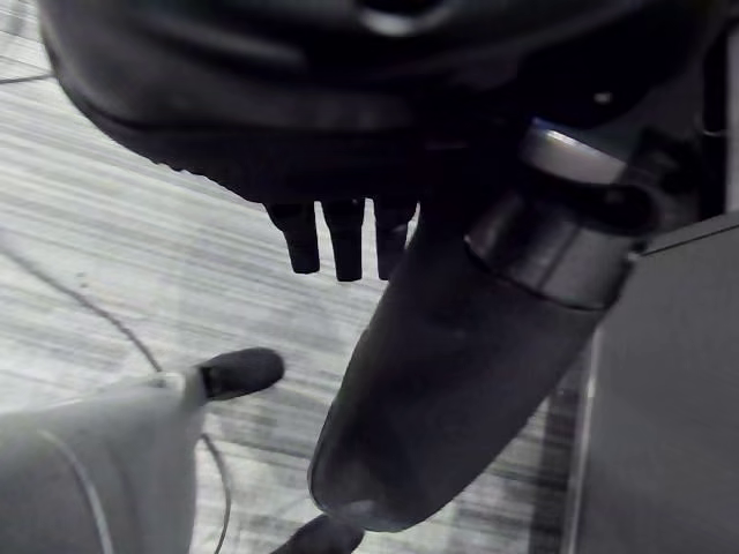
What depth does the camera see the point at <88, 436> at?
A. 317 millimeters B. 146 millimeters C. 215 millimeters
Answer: C.
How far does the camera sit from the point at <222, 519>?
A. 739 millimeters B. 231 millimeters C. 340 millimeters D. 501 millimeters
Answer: D.
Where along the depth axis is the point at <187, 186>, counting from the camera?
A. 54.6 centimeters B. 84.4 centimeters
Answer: A.
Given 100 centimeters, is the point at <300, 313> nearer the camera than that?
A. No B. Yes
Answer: B.
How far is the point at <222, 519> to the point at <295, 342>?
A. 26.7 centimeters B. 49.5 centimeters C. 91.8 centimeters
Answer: A.
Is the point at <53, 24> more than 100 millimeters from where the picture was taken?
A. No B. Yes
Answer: A.
